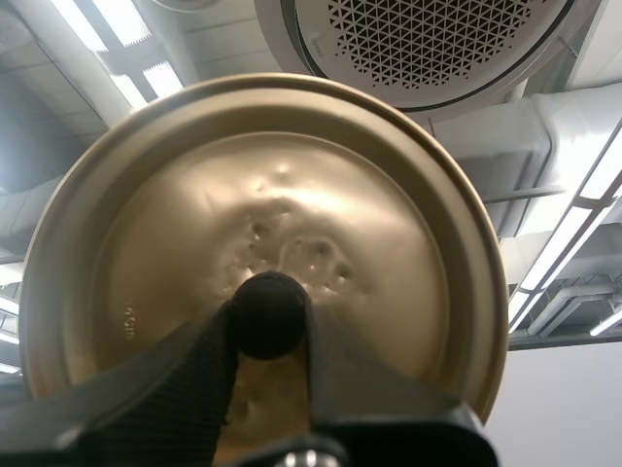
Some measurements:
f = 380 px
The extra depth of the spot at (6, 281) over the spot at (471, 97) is 1.14 m.
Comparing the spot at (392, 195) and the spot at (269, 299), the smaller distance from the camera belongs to the spot at (269, 299).
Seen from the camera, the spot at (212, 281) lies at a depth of 0.14 m.
